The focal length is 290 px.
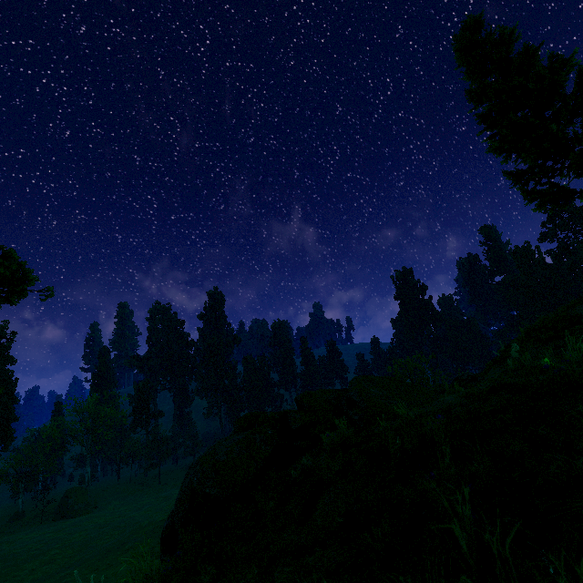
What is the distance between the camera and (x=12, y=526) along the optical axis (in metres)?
57.3

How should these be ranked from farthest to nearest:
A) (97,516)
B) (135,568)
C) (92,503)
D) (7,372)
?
(7,372)
(92,503)
(97,516)
(135,568)

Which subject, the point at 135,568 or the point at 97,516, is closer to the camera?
the point at 135,568

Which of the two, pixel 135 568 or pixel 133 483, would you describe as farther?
pixel 133 483

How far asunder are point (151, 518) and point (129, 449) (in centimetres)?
4042

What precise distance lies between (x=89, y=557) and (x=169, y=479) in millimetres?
43104

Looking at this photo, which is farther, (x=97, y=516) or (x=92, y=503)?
(x=92, y=503)

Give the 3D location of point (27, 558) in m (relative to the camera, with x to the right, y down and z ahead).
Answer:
(-34.75, 35.23, 38.41)

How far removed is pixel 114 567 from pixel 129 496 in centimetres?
4443

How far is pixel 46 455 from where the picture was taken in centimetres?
7912

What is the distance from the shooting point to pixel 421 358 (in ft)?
152

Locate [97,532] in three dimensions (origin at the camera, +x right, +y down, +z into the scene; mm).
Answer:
(-30128, 37324, 45156)

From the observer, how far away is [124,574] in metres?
28.2

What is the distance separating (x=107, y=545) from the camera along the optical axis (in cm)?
3741

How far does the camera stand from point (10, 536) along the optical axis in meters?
53.5

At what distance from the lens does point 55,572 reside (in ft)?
107

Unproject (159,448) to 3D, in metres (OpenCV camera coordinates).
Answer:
(-32.74, 39.08, 72.50)

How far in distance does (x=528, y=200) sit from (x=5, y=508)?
114118 mm

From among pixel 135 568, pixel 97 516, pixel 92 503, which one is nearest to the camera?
pixel 135 568

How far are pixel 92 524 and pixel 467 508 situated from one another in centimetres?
7172

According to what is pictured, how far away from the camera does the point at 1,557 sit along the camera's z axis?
134 feet

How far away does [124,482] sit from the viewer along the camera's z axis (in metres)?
72.6

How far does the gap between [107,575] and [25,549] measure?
2640 cm
